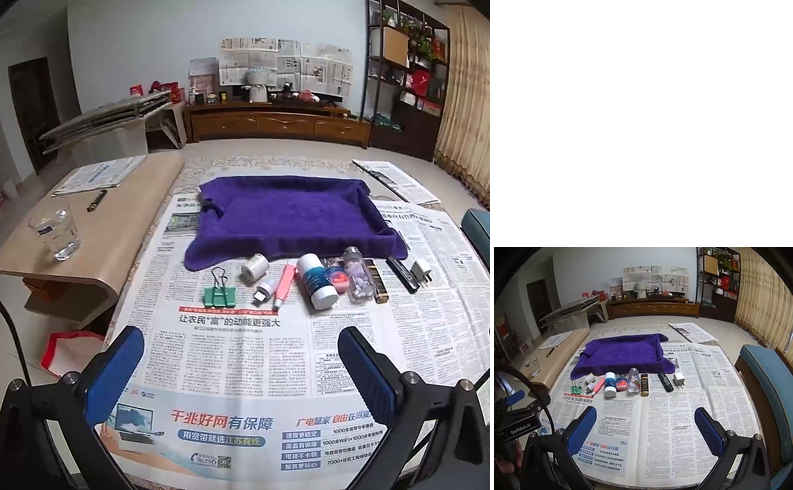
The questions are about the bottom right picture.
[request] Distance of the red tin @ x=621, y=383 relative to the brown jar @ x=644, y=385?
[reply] 69 mm.
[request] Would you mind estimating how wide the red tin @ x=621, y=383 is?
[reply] 36 mm.
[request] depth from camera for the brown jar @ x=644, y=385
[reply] 348 mm.
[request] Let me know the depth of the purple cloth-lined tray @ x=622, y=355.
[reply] 469 mm.
